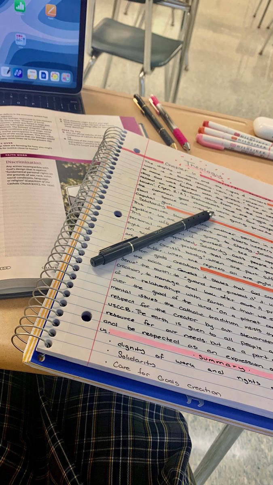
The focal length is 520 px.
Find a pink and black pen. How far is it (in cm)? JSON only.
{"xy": [170, 123], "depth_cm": 71.7}
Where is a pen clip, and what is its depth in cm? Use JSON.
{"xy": [116, 245], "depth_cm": 47.8}
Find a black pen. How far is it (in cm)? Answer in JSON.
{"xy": [148, 238], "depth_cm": 49.5}
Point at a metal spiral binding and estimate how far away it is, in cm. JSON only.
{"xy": [67, 245], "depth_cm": 46.9}
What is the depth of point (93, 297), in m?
0.444
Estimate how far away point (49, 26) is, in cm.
65.3
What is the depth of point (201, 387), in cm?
41.9
